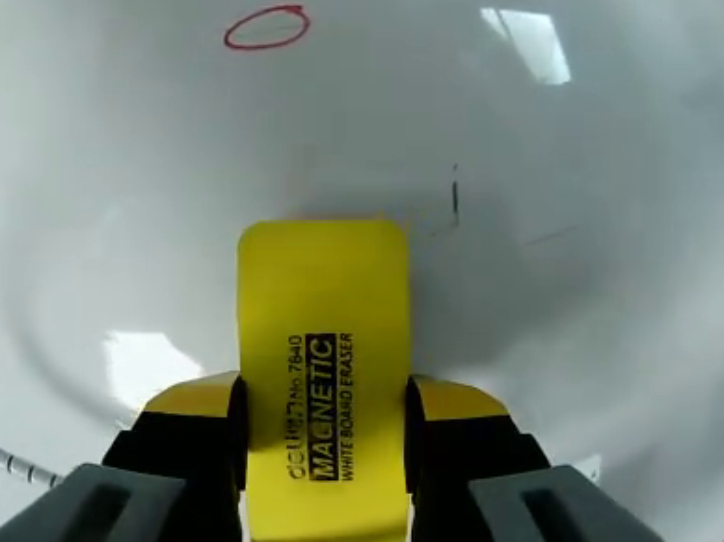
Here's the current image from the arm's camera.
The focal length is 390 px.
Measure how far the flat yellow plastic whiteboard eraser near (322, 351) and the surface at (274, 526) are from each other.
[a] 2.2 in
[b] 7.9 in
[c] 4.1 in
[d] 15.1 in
a
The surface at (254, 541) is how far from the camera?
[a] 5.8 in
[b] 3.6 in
b
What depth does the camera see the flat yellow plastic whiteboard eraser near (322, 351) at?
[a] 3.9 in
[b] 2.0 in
a
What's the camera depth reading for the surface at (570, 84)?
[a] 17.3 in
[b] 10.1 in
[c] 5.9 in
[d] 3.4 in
c
